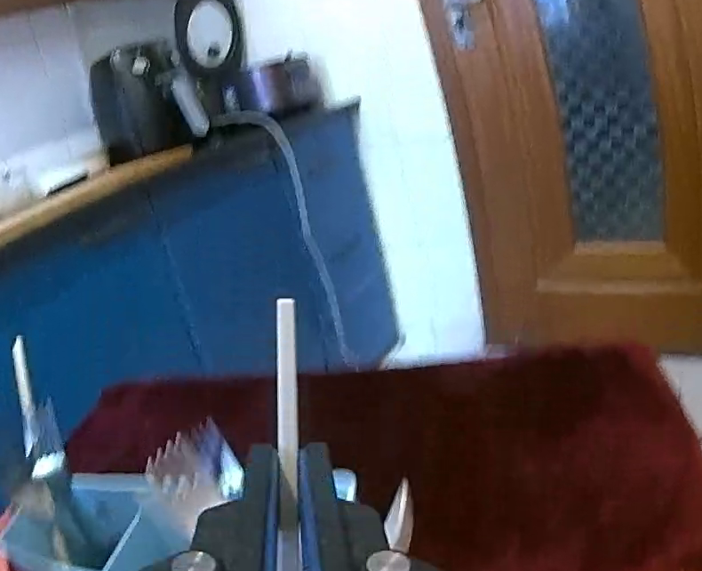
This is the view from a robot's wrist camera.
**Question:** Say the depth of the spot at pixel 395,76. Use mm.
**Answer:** ~1425 mm.

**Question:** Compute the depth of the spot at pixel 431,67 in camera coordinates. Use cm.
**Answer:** ~137 cm.

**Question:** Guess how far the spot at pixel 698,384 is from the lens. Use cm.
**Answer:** ~122 cm.

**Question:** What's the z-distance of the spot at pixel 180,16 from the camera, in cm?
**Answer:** ~133 cm.

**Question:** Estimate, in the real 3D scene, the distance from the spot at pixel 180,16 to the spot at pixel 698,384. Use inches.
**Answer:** ~67 in.

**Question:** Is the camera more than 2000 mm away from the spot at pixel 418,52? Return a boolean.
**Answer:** False

